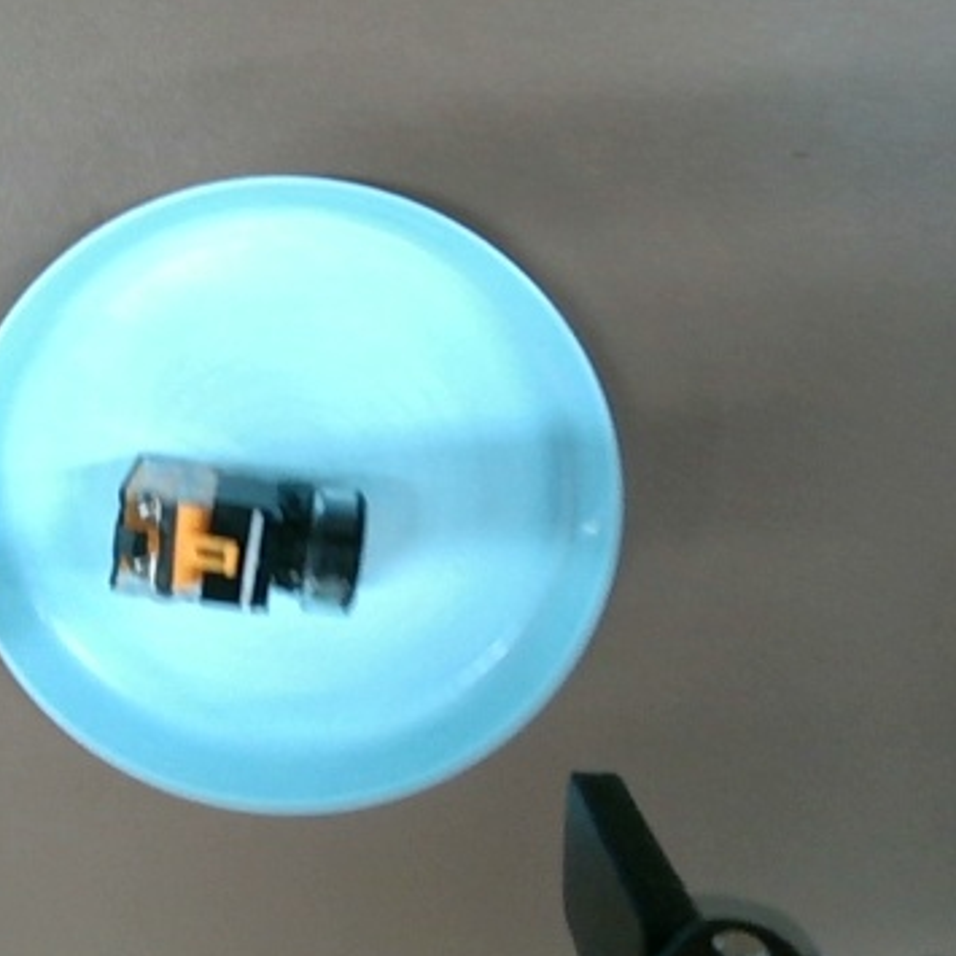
Q: The switch right of the gripper?
A: No
Q: Tell me whether the jaws would still fall short of the switch once pushed 7 cm along their axis.
A: Yes
Q: Where does the plate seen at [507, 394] sit laterally compared with the fingertips (centimetres)? Positive means left.
A: -6.1
Q: I need the approach-axis distance from the fingertips to the plate. Measure in centimetres.
A: 13.4
Q: What's the image-vertical offset of the plate from the gripper's line in the wrist camera (centimetres)? Count down as positive.
A: -6.2
Q: Homework: in the wrist camera image, how far above or below the gripper axis is the switch (centimetres)? Count down as positive.
A: -2.4
